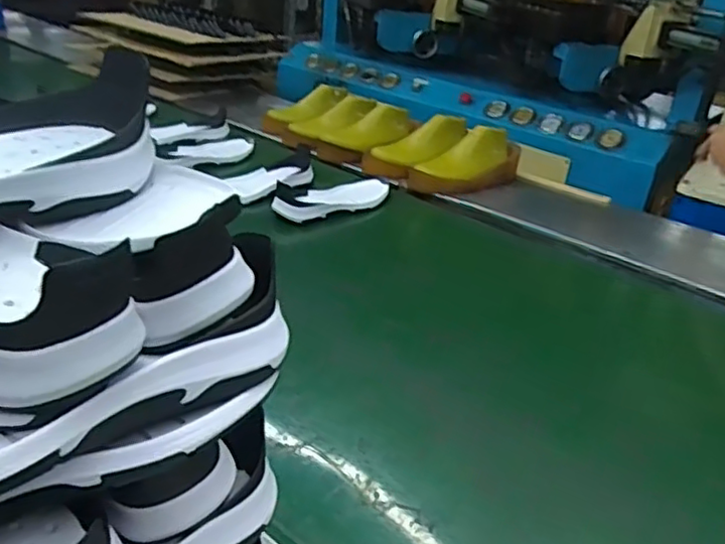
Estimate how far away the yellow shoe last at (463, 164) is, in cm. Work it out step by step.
Edge pixels: (406, 184), (520, 149)
Real size ≈ 25.0 cm
Apparent size = √((520 - 406)² + (184 - 149)²) = 119 px
Focal length ≈ 660 px
Distance from the camera = focal length · real size / apparent size = 660 · 25.0 / 119 = 138.7 cm
